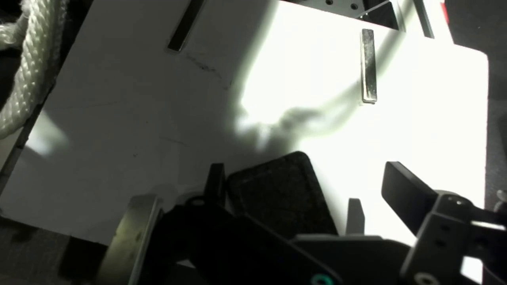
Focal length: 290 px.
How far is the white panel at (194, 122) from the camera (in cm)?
19.6
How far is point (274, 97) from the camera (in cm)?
20.2
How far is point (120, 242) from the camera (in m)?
0.090
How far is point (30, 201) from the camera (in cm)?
17.3
